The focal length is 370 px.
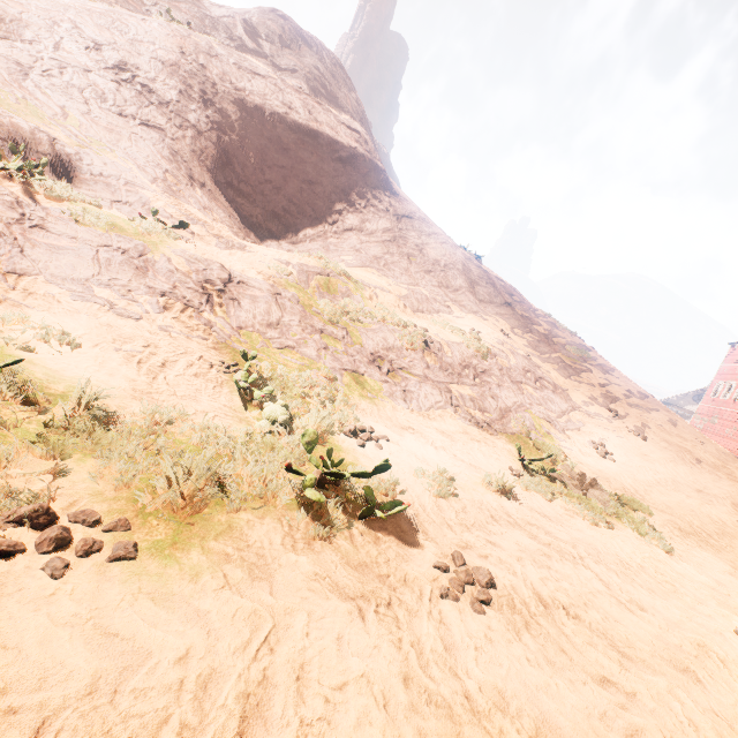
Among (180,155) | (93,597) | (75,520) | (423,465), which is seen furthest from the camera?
(180,155)

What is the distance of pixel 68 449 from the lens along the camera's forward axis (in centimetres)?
290

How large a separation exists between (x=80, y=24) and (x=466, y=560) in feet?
56.8

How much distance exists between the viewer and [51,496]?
7.53ft

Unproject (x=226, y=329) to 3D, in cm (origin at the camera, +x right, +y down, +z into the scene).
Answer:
(-249, -69, 645)

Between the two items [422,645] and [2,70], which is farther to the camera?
[2,70]

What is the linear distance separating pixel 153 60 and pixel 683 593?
61.1ft

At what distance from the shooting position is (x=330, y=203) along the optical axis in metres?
15.6

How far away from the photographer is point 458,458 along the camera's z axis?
21.6 feet

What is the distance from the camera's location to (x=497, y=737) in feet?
6.70

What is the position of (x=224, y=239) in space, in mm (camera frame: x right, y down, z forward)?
(-3609, -3235, 9203)

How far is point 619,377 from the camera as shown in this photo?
1606 centimetres

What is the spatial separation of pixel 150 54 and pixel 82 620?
16.5 metres

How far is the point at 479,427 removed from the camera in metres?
8.56

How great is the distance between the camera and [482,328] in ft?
43.1

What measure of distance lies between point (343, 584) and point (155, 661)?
1.27 metres

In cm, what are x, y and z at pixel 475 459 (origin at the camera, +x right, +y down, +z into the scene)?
(199, 169, 690)

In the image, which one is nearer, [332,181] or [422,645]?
[422,645]

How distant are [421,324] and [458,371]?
6.08 ft

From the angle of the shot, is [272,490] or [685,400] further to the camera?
[685,400]

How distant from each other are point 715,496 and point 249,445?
12.1m

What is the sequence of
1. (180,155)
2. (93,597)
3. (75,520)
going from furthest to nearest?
(180,155)
(75,520)
(93,597)

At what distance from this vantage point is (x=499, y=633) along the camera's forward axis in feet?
9.20
